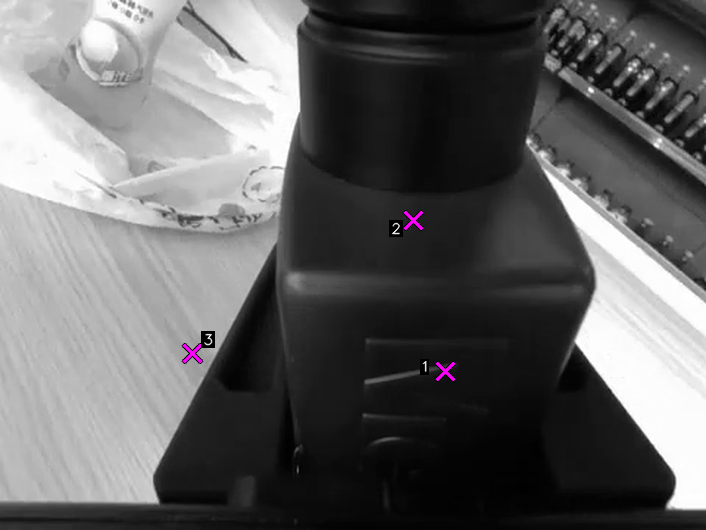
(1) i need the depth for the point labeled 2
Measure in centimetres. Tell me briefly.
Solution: 6.2 cm from the camera.
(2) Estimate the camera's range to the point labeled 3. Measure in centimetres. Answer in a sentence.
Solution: The depth is 28.3 cm.
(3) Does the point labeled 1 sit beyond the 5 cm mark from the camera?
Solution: Yes.
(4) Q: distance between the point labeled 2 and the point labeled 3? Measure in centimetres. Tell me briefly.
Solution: Estimated: 25.1 cm.
